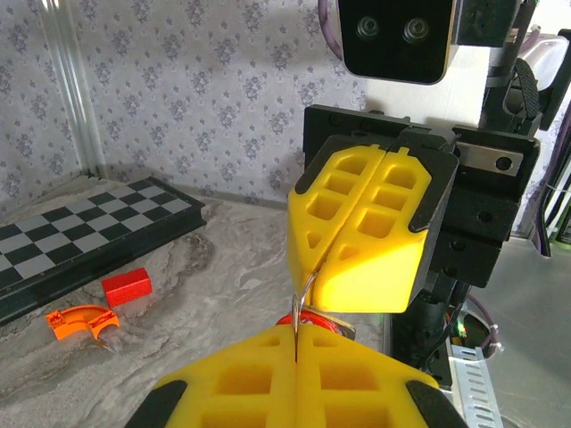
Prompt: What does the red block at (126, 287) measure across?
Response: roughly 3.8 cm

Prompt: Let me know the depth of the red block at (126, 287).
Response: I'd say 48.3 cm.

